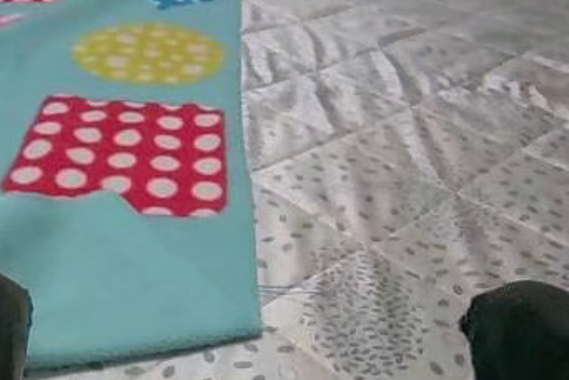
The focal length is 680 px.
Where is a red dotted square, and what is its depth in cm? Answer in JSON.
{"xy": [157, 155], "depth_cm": 46.8}
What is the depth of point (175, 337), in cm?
32.5
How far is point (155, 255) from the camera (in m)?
0.376
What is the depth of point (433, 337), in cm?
35.1
